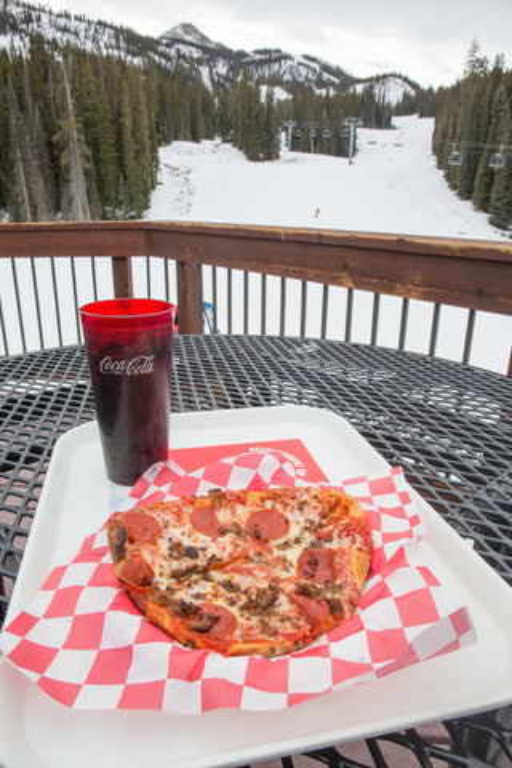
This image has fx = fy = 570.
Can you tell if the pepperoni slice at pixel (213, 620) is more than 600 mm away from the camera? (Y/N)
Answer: N
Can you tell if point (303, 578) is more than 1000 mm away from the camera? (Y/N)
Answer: N
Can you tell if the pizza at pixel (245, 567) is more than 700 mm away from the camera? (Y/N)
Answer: N
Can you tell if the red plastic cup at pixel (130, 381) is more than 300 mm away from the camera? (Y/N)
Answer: Y
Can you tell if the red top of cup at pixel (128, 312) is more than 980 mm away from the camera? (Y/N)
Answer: N
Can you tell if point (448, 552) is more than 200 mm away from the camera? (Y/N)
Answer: Y
